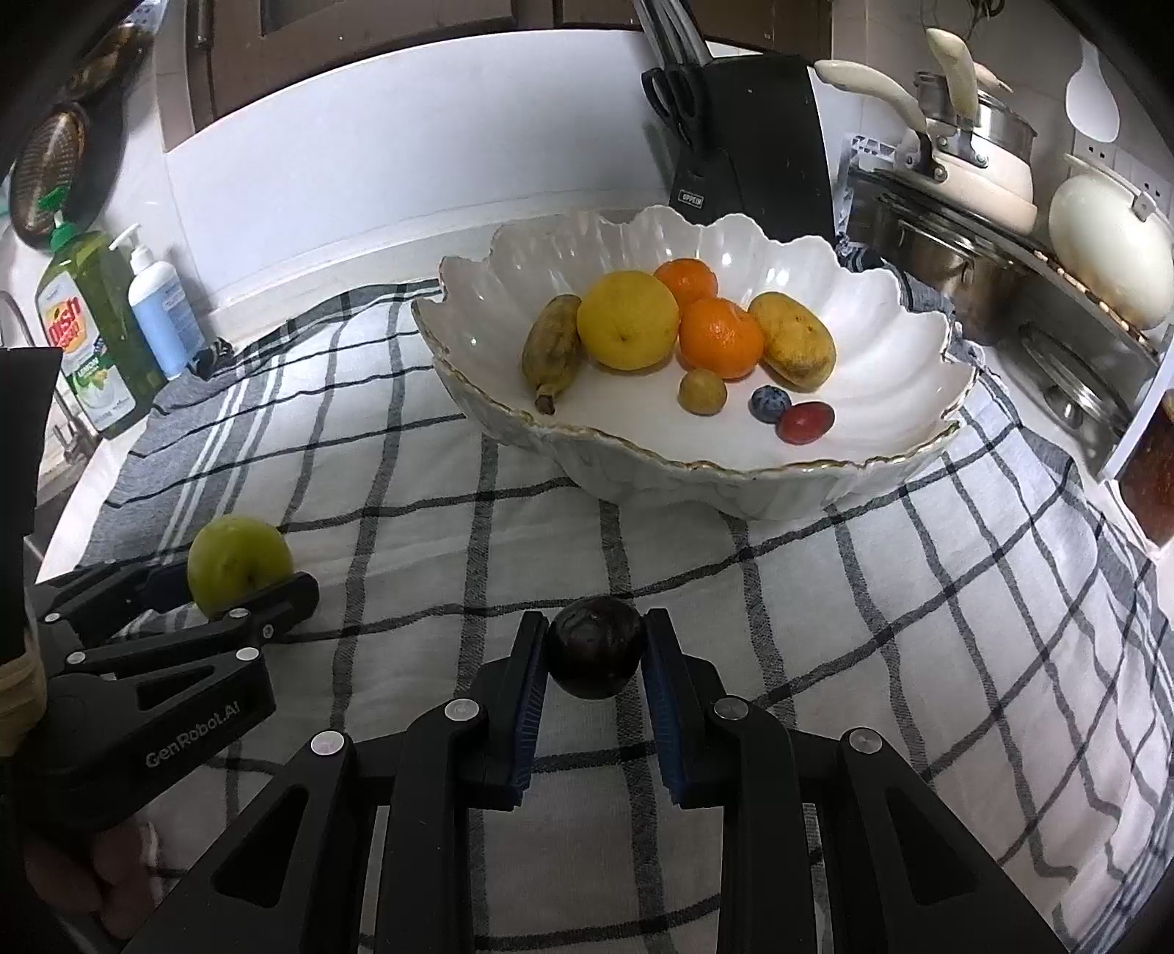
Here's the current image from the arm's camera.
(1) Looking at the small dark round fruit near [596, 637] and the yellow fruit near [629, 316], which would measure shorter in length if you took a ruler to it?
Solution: The small dark round fruit
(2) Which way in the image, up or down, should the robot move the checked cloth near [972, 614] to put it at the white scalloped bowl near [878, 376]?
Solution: Up
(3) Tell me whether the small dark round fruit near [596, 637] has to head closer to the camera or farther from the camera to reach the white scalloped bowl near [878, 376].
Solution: Farther
